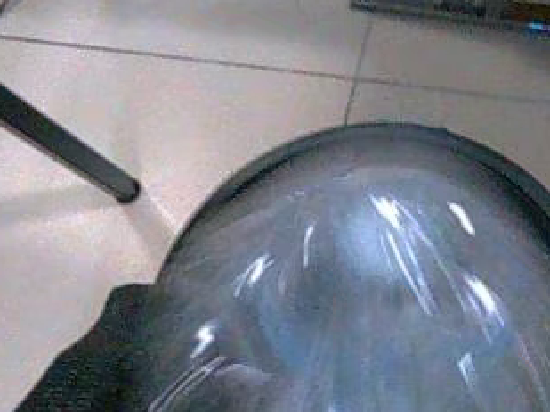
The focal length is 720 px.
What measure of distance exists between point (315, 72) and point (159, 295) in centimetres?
67.4

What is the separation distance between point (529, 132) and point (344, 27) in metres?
0.218

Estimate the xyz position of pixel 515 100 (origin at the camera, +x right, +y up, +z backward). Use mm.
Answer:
(228, 99, -673)

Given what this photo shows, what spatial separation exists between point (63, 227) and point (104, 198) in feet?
0.175

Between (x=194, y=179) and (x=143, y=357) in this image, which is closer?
(x=143, y=357)

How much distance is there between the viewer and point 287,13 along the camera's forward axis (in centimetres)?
77.2

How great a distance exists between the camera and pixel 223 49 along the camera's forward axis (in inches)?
30.82

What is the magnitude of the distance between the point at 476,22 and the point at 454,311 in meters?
0.677

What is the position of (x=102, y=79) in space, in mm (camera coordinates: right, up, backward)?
(-187, 136, -817)

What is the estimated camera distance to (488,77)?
0.687 m

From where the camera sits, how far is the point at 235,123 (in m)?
0.753

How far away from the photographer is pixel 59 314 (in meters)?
0.748

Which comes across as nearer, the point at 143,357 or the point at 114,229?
the point at 143,357

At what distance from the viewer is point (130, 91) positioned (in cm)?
80.1

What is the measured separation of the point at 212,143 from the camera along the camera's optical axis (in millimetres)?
754

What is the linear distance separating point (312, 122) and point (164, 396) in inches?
25.87

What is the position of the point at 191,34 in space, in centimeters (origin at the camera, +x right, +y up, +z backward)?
(-8.8, 18.2, -80.0)

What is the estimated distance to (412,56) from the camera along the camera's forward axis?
0.717 metres

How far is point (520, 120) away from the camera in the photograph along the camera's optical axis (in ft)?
2.187

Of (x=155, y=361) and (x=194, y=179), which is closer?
(x=155, y=361)

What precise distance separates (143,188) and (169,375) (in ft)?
2.268
